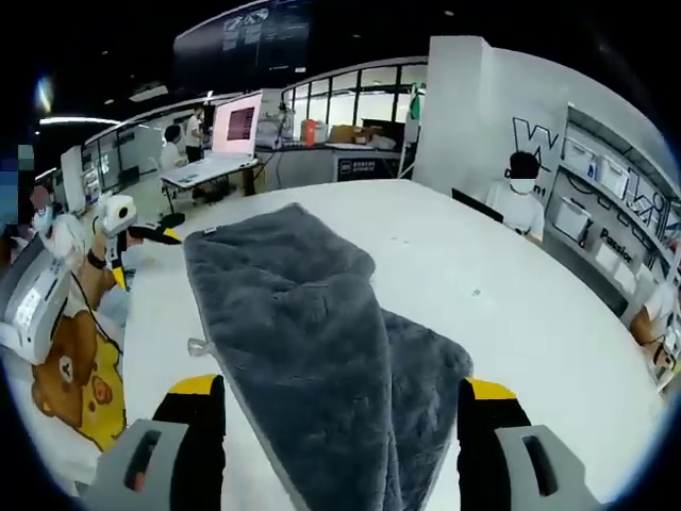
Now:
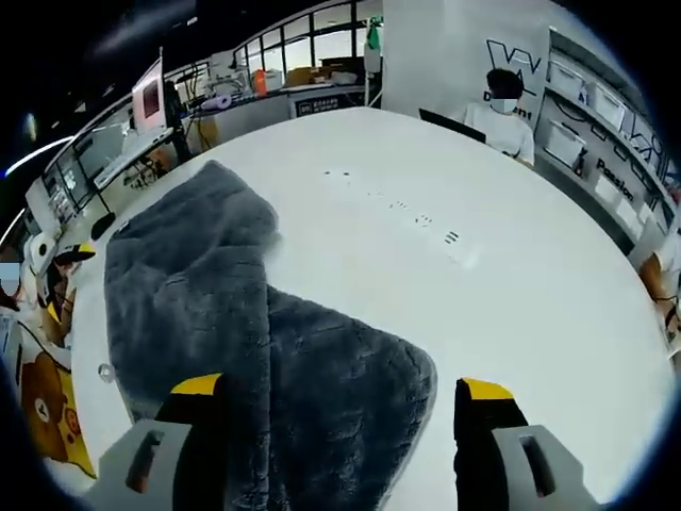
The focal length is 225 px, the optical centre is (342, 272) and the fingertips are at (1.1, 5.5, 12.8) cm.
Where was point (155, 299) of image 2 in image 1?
[283, 297]
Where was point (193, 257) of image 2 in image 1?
[308, 275]
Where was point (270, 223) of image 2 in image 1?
[371, 264]
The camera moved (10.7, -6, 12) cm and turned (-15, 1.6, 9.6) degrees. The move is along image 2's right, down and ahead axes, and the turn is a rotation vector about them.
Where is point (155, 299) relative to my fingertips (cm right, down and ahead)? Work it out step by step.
Match in image 1: (283, 297)
Lens distortion: too large to triangulate
Estimated depth ≈ 19.1 cm
Right of the camera ≈ -21.5 cm
Down from the camera ≈ 3.1 cm
Offset = (right, down, depth) - fingertips = (-21.5, 3.1, 19.1) - (1.1, 5.5, 12.8) = (-22.6, -2.4, 6.3) cm
Is that point where the fingertips would close? no
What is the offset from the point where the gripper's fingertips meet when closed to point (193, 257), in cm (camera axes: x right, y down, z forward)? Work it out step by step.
Match in image 1: (308, 275)
Lens distortion: too large to triangulate
Estimated depth ≈ 23.0 cm
Right of the camera ≈ -18.2 cm
Down from the camera ≈ -1.9 cm
Offset = (right, down, depth) - fingertips = (-18.2, -1.9, 23.0) - (1.1, 5.5, 12.8) = (-19.3, -7.4, 10.2) cm
Is that point where the fingertips would close? no
